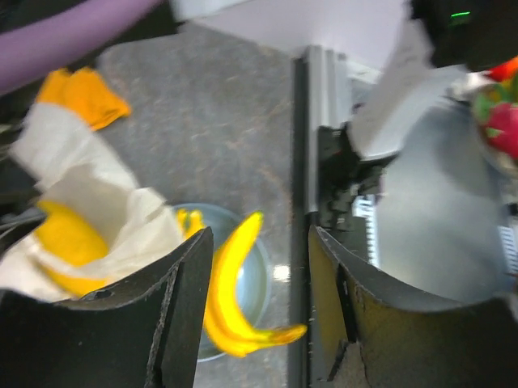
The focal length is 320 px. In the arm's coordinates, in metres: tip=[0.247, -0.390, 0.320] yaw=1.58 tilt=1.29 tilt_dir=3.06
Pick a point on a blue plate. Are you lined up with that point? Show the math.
Blue plate: pixel (254, 272)
Spot straight below the gripper: (192, 294)
Error right in the picture ≈ 0.084 m
Error up in the picture ≈ 0.031 m
Picture right, in the arm's axes = (cos(yaw), sin(yaw)) = (cos(1.58), sin(1.58)) = (-0.009, 1.000)
Picture up, in the arm's axes = (-sin(yaw), cos(yaw)) = (-1.000, -0.009)
Move = error right × picture right + error up × picture up = 0.084 × (-0.009, 1.000) + 0.031 × (-1.000, -0.009) = (-0.032, 0.084) m
Target = tip + move = (0.247, -0.390) + (-0.032, 0.084) = (0.215, -0.306) m
Length of the move = √((-0.032)² + 0.084²) = 0.090 m
Lined up (within 0.02 m)? 0.090 ≥ 0.02, so no
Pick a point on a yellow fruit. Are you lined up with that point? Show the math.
Yellow fruit: pixel (65, 234)
Spot straight below the gripper: (192, 294)
Error right in the picture ≈ -0.140 m
Error up in the picture ≈ 0.044 m
Picture right, in the arm's axes = (cos(yaw), sin(yaw)) = (cos(1.58), sin(1.58)) = (-0.009, 1.000)
Picture up, in the arm's axes = (-sin(yaw), cos(yaw)) = (-1.000, -0.009)
Move = error right × picture right + error up × picture up = -0.140 × (-0.009, 1.000) + 0.044 × (-1.000, -0.009) = (-0.043, -0.140) m
Target = tip + move = (0.247, -0.390) + (-0.043, -0.140) = (0.204, -0.530) m
Length of the move = √((-0.043)² + (-0.140)²) = 0.146 m
Lined up (within 0.02 m)? 0.146 ≥ 0.02, so no
